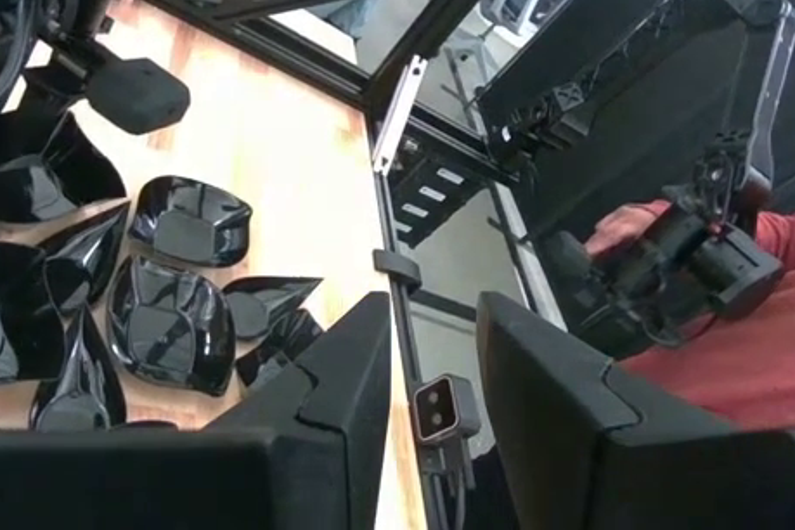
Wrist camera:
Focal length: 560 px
> Can you see if the small glossy plate at (193, 219) is left of the fingertips?
yep
> What's the remaining forward stroke to the small glossy plate at (193, 219) in inches?
12.1
